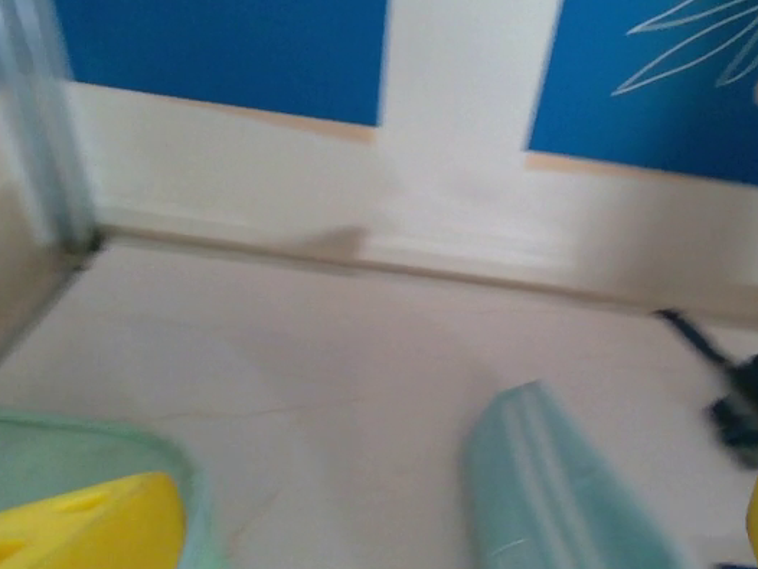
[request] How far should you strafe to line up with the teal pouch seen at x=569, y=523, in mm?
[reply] right by 58 mm
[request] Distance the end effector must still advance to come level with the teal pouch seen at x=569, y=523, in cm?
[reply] 14.6 cm
